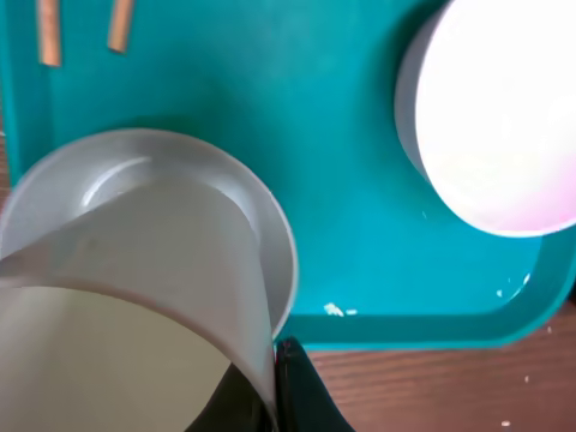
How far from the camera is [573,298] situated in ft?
0.822

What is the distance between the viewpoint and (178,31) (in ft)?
0.574

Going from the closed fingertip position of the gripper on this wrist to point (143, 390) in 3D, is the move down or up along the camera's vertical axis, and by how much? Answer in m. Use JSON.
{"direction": "down", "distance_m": 0.019}

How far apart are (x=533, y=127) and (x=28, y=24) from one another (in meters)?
0.241

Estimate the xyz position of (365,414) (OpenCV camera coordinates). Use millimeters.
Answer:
(52, 133, 262)

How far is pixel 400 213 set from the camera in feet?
0.721

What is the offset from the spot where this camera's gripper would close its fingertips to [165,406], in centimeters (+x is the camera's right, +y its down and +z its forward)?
(-3.1, 2.2, 1.7)

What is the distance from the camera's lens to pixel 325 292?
0.743ft

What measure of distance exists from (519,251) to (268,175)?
0.160 m

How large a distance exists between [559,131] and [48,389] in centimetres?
24.3

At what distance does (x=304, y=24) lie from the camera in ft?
0.601

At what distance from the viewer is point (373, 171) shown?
210 mm

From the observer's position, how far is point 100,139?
0.474 ft

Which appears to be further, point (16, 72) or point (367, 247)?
point (367, 247)

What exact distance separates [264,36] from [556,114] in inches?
5.90

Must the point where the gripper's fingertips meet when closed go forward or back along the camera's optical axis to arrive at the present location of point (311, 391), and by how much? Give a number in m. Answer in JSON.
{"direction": "back", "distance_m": 0.029}

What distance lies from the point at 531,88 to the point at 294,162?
0.120 metres

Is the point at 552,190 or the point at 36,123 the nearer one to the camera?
the point at 36,123

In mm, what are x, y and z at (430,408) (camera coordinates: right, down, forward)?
(97, 131, 268)

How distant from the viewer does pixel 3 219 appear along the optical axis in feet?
0.468

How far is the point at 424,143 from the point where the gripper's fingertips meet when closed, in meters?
0.108

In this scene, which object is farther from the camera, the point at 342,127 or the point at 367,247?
the point at 367,247

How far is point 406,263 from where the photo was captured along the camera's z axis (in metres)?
0.230

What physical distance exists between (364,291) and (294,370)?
16.3cm

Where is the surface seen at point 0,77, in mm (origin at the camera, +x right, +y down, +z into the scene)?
(-122, -59, 159)
